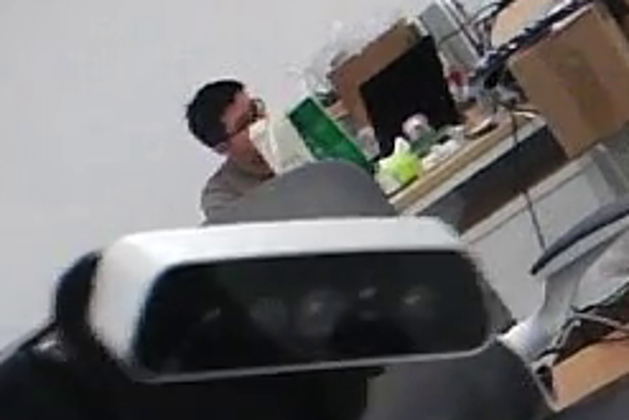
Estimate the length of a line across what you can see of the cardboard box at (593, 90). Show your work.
Physical span ≈ 21.7 cm
Opposite edges: (553, 31), (618, 128)
Apparent span = sqrt((618 - 553)^2 + (128 - 31)^2) = 117 px
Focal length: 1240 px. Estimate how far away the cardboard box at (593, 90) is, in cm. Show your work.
Depth = focal length * physical span / apparent span = 1240 * 21.7 / 117 = 230.0 cm
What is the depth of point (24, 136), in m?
3.773
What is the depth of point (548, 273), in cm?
193.5
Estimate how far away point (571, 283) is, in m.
1.939
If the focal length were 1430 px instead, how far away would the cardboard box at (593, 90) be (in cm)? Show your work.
Depth = focal length * physical span / apparent span = 1430 * 21.7 / 117 = 265.2 cm
